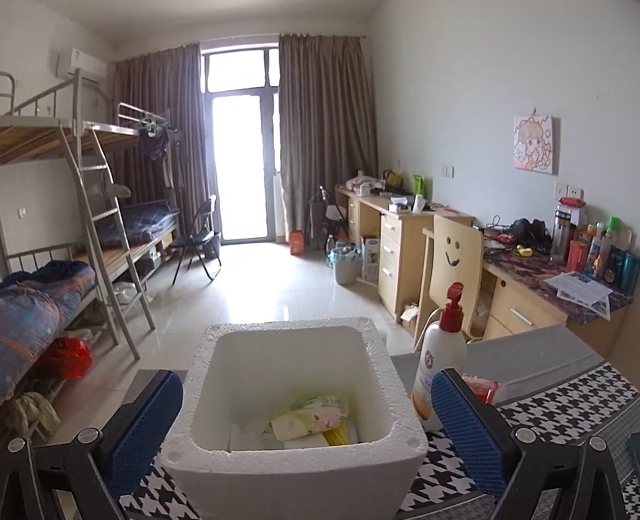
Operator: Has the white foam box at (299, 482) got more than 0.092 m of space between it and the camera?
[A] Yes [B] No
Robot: [A] Yes
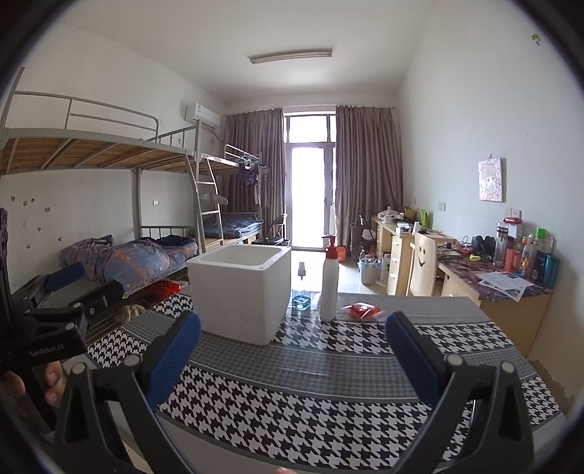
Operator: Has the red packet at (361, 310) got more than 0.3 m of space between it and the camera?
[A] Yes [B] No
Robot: [A] Yes
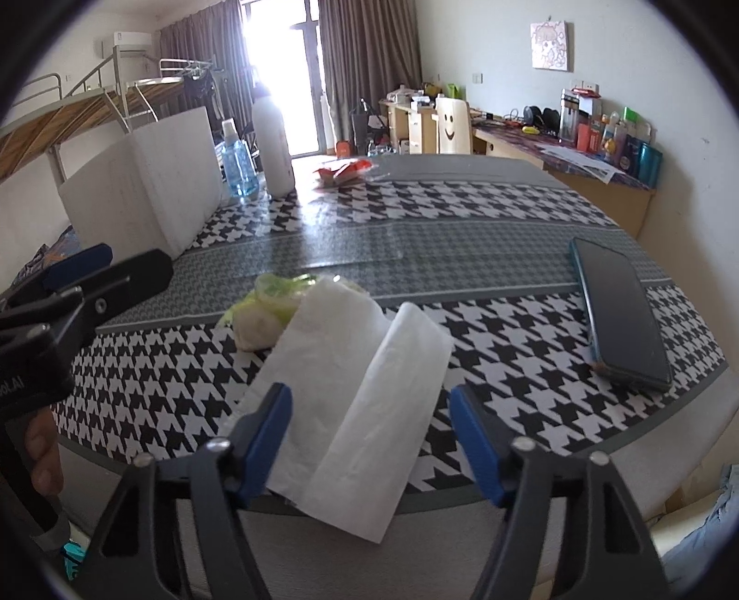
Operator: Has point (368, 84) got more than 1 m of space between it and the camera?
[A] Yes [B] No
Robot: [A] Yes
